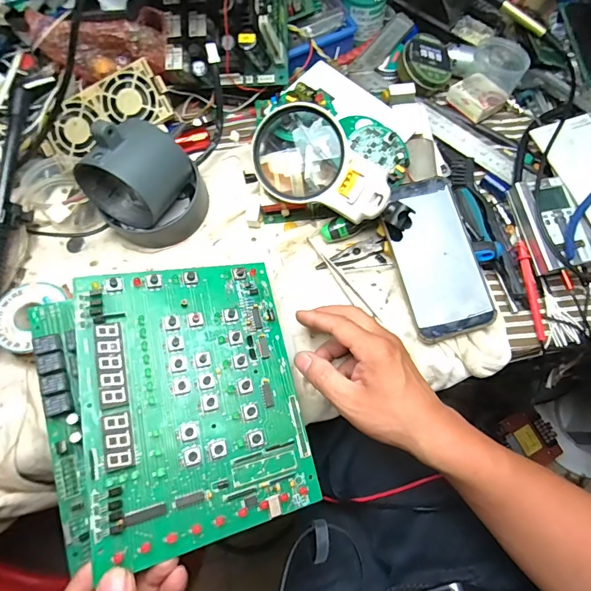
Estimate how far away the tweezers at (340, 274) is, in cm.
43.3
